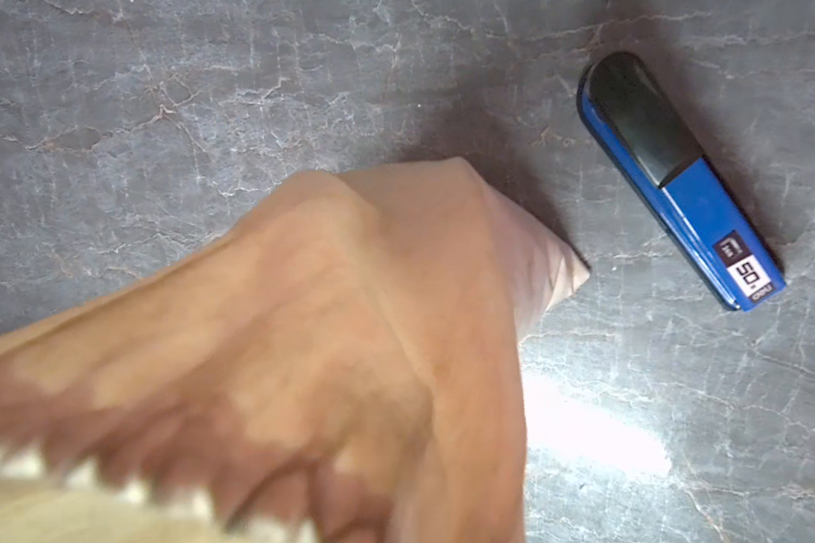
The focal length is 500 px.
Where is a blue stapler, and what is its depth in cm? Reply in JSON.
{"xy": [679, 178], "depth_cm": 25.0}
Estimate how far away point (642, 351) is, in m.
0.33
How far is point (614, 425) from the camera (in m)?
0.34
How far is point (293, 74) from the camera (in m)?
0.34
